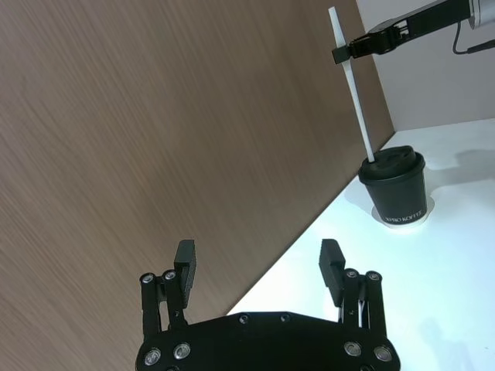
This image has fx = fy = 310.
(1) Now find how far the dark cup at (392, 179) is from the dark lid at (394, 161). Tell me briefly.
Solution: roughly 2.4 cm
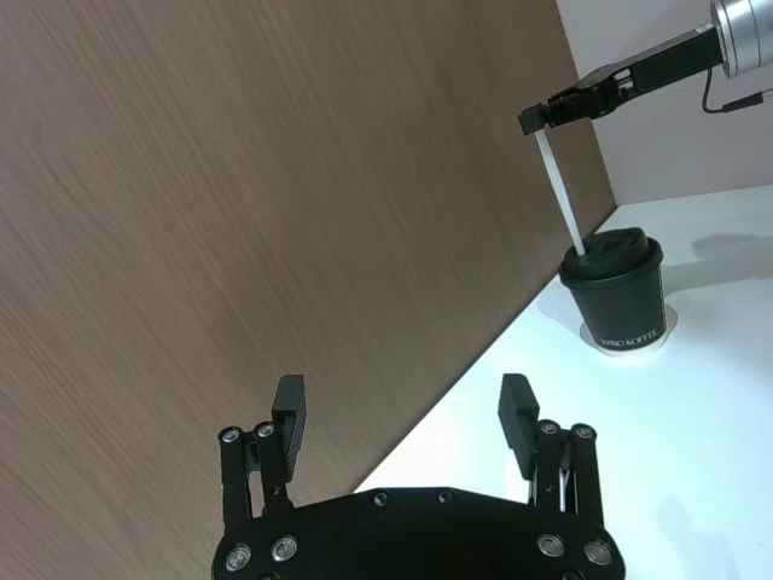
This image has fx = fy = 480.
(2) Now find how far the dark lid at (616, 253) is from the dark cup at (616, 284). Tell me briefly.
Solution: roughly 2.7 cm
